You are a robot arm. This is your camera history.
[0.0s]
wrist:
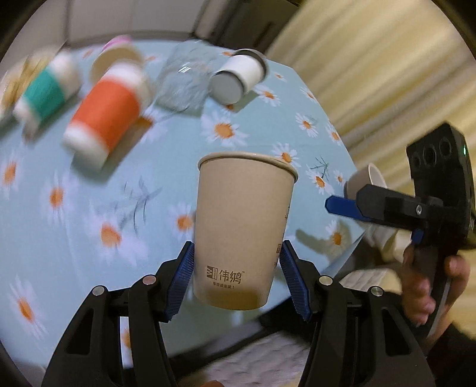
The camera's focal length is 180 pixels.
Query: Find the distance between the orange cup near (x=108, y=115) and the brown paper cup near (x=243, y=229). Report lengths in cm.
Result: 14.6 centimeters
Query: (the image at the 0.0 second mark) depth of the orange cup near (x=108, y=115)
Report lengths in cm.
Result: 11.7 centimeters
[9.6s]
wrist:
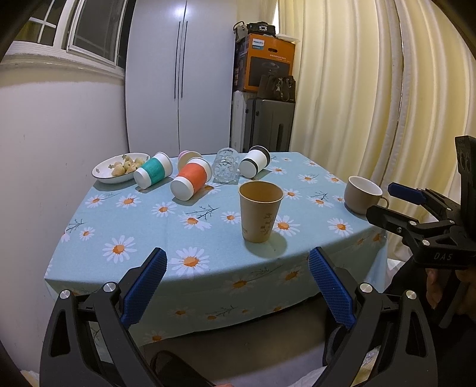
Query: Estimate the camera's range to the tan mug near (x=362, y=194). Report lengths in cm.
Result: 35.2 centimeters
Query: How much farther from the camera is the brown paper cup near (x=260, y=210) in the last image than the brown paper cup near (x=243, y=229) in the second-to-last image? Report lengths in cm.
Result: 16.5 centimeters
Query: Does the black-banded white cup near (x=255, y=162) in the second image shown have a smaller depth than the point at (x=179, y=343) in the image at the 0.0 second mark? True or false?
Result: False
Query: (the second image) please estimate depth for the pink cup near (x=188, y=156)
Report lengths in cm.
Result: 46.4 centimeters
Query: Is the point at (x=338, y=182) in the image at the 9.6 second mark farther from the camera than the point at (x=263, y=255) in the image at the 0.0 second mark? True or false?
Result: True
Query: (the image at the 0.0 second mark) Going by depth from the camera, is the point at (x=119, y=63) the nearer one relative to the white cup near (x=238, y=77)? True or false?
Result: True
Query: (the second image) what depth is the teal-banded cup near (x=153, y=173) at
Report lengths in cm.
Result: 42.0 centimeters
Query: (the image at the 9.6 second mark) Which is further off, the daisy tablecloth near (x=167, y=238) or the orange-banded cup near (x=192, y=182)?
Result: The orange-banded cup
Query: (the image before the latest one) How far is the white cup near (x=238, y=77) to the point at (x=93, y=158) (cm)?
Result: 20.5 centimeters
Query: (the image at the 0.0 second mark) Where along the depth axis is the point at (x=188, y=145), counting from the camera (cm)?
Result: 20.4 centimeters
